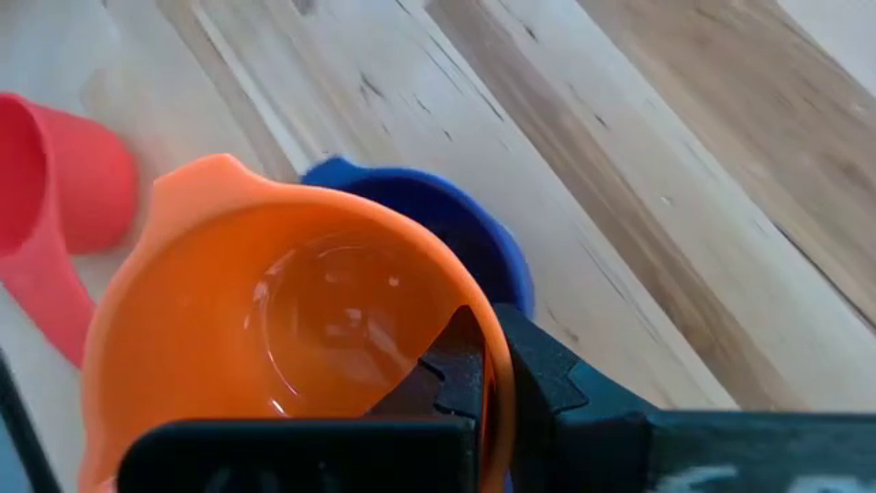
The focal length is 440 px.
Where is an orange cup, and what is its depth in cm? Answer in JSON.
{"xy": [288, 292], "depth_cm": 12.2}
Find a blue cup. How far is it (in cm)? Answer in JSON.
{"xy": [418, 193], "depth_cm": 13.1}
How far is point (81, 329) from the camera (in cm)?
19.1
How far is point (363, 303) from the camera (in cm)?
12.6
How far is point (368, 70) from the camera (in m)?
0.191
